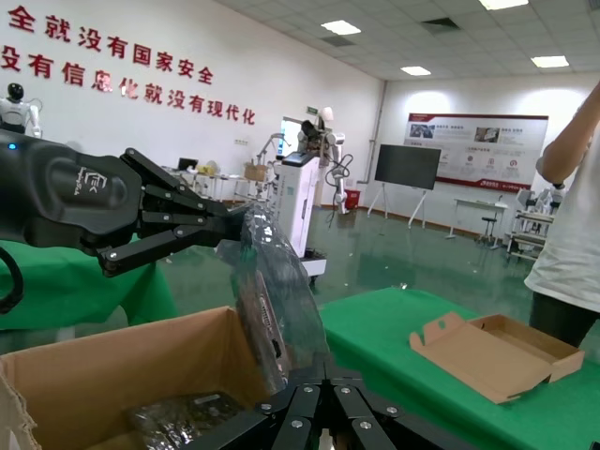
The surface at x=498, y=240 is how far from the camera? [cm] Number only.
693.1
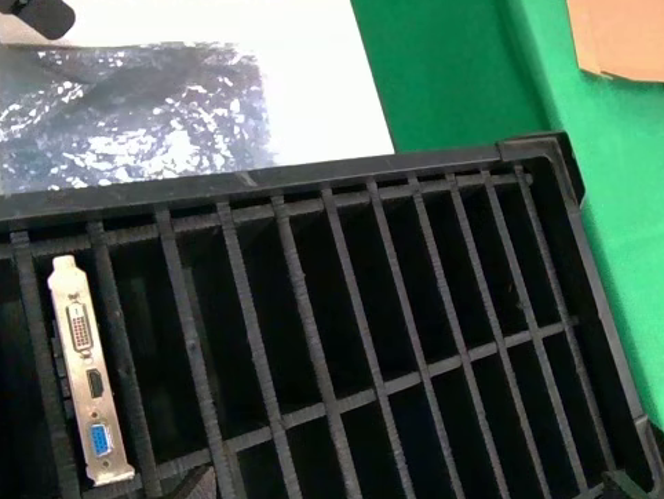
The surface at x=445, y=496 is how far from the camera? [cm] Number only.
38.2
